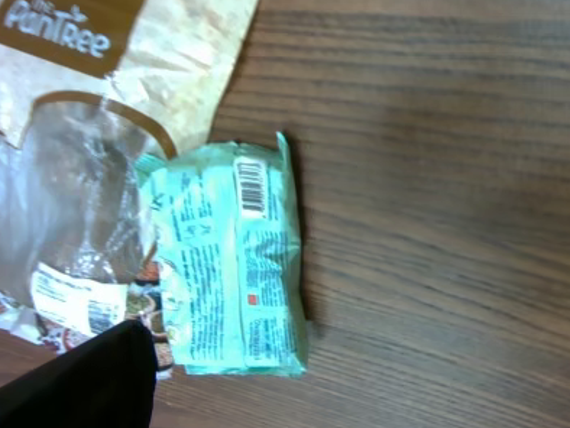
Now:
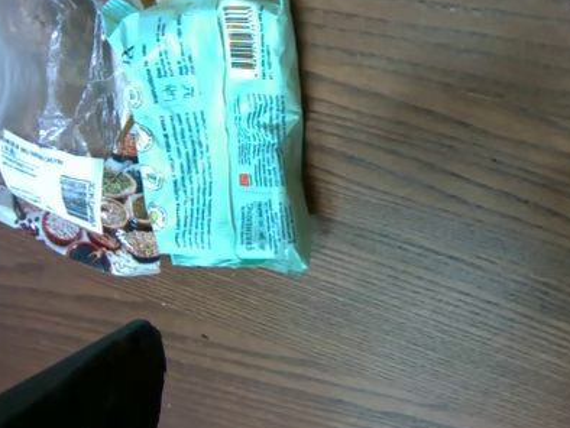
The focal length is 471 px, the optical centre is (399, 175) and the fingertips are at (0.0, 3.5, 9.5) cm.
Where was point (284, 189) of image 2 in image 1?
[287, 308]
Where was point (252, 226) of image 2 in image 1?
[259, 339]
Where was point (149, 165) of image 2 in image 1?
[170, 291]
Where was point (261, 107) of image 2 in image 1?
[267, 241]
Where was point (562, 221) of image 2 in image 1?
[519, 323]
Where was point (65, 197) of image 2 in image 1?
[91, 318]
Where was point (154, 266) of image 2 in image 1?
[166, 373]
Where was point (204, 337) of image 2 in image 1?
out of view
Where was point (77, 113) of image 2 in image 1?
[107, 248]
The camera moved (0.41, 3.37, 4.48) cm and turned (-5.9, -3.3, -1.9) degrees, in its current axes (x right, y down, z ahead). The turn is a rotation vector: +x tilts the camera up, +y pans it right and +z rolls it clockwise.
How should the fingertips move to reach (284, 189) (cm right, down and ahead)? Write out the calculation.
Same point in image 1: (287, 308)
Lens distortion: small
Corrected for the turn = (287, 308) rotated by (5.9, 3.3, 1.9) degrees = (314, 252)
Shift in y = 252 - 189 = 63 px
Pixels from centre = 252 - 175 = 77 px
Depth = (focal length × move down - pixels from centre × move ahead) / shift = (471 × 3.37 - 77 × 4.48) / 63 = (1587.27 - 344.96) / 63 = 1242.31 / 63 = 19.7 cm
Right of the camera = (x - centre x) × depth / focal length = (284 - 399) × 19.7 / 471 = -4.8 cm
Down from the camera = (y - centre y) × depth / focal length = (189 - 175) × 19.7 / 471 = 0.6 cm
Offset = (right, down, depth) - fingertips = (-4.8, 0.6, 19.7) - (0.0, 3.5, 9.5) = (-4.8, -2.9, 10.2) cm
Between the fingers? no
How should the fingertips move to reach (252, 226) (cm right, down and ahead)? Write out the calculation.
Same point in image 1: (259, 339)
Lens distortion: small
Corrected for the turn = (259, 339) rotated by (5.9, 3.3, 1.9) degrees = (287, 280)
Shift in y = 280 - 226 = 54 px
Pixels from centre = 280 - 175 = 105 px
Depth = (focal length × move down - pixels from centre × move ahead) / shift = (471 × 3.37 - 105 × 4.48) / 54 = (1587.27 - 470.4) / 54 = 1116.87 / 54 = 20.7 cm
Right of the camera = (x - centre x) × depth / focal length = (252 - 399) × 20.7 / 471 = -6.5 cm
Down from the camera = (y - centre y) × depth / focal length = (226 - 175) × 20.7 / 471 = 2.2 cm
Offset = (right, down, depth) - fingertips = (-6.5, 2.2, 20.7) - (0.0, 3.5, 9.5) = (-6.5, -1.3, 11.2) cm
Between the fingers? no
